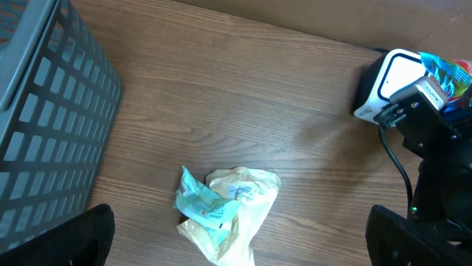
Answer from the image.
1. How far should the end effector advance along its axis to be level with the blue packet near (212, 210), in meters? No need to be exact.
~0.21 meters.
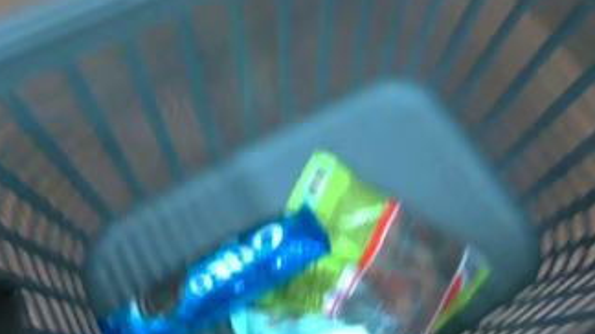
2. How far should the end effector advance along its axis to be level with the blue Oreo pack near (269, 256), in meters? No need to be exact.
~0.30 meters.
